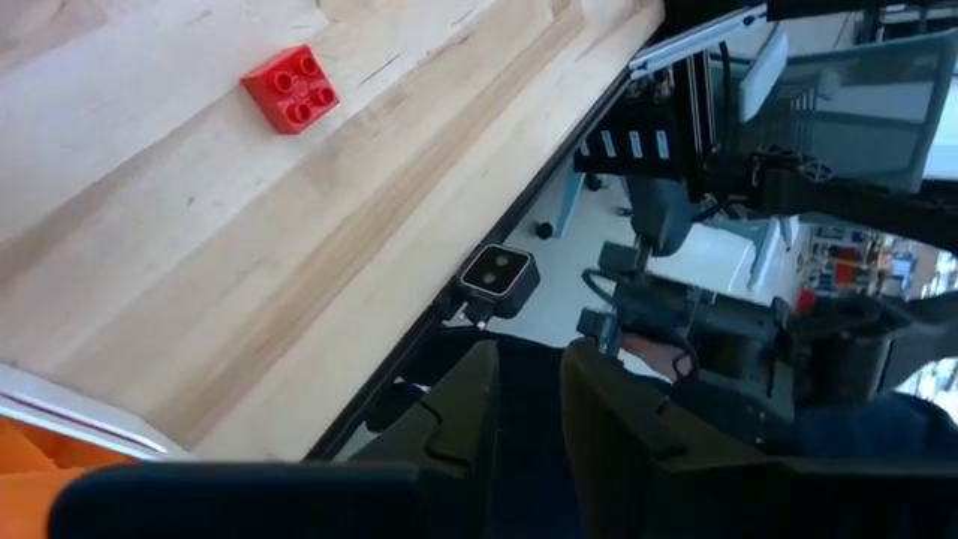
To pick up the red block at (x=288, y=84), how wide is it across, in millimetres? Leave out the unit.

36

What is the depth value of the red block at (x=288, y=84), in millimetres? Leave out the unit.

233

